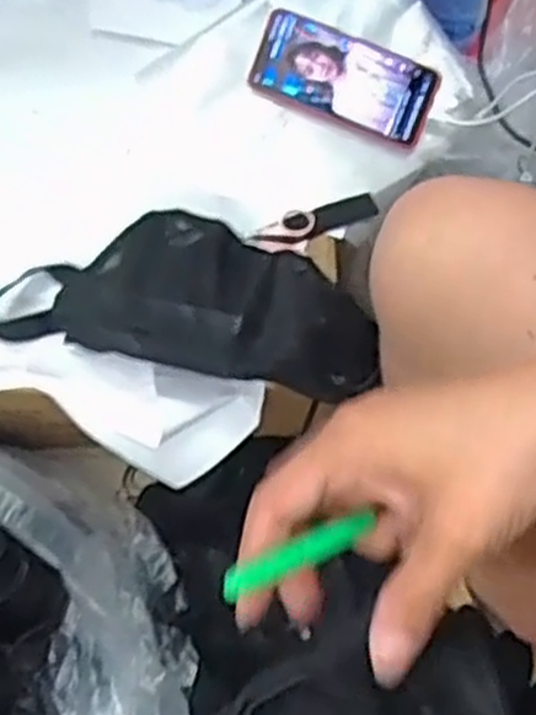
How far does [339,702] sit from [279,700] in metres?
0.021

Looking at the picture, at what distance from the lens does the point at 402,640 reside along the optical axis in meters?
0.328

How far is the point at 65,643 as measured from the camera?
37.37 inches

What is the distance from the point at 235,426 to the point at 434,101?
0.360 meters

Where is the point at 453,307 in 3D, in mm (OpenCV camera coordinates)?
(100, -27, 485)

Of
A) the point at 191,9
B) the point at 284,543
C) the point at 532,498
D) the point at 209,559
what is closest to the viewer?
the point at 532,498

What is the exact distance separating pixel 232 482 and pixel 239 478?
14 millimetres

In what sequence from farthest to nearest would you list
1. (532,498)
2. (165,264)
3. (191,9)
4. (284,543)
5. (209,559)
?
(209,559) > (191,9) > (165,264) > (284,543) > (532,498)

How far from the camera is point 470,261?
483mm

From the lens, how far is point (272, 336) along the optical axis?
2.365 ft

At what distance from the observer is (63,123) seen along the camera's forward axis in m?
0.908

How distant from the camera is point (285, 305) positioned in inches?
28.76

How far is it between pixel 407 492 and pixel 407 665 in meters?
0.061

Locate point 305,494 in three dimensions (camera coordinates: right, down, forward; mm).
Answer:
(14, 50, 340)

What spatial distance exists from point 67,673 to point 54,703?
0.030 metres

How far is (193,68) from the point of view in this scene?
883 millimetres

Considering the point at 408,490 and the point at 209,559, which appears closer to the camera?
the point at 408,490

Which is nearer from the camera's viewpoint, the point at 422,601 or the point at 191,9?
the point at 422,601

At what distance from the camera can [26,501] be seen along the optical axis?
830mm

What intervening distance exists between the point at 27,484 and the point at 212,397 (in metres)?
0.191

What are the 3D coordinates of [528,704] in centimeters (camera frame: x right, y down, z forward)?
(23.2, 30.7, 81.4)

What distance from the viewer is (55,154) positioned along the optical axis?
0.906 metres

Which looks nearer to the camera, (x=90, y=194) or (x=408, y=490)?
(x=408, y=490)
